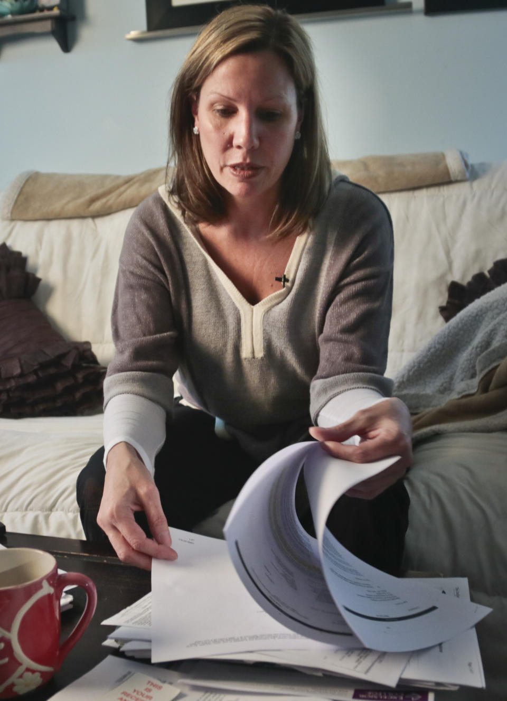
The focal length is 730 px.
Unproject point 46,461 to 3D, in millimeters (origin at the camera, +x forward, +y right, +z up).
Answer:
(1428, -407, -219)

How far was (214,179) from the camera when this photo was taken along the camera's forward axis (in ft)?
3.96

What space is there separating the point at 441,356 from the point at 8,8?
191 cm

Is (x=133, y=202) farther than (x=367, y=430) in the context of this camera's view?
Yes

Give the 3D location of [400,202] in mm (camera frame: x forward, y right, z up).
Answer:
(2006, 405, 409)

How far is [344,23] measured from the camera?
226 centimetres

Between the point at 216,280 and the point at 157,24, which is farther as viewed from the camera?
the point at 157,24

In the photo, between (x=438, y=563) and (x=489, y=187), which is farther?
(x=489, y=187)

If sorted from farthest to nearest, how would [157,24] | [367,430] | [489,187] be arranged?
[157,24], [489,187], [367,430]

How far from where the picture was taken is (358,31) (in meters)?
2.25

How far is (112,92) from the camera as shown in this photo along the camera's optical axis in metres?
2.52

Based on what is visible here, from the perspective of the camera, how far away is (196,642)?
0.58 metres

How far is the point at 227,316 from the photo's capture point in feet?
3.82

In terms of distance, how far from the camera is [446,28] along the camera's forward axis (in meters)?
2.17

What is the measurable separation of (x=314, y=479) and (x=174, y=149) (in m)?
0.79

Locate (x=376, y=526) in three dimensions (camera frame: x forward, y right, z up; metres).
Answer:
(0.89, 0.15, -0.22)

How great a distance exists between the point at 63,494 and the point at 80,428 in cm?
43

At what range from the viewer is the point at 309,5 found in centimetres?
226

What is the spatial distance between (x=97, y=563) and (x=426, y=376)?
1.03m

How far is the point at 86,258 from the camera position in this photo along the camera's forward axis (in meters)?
2.20

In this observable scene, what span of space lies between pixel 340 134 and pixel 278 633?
1.99m

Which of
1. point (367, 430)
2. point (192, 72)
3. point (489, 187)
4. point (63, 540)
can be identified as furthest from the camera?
point (489, 187)

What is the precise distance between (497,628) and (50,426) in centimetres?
132
